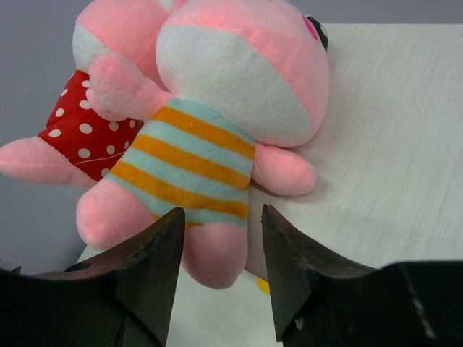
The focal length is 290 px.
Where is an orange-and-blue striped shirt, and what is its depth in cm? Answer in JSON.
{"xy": [189, 159], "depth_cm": 14.2}
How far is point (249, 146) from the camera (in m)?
0.154
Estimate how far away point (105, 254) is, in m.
0.086
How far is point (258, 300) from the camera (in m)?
0.507
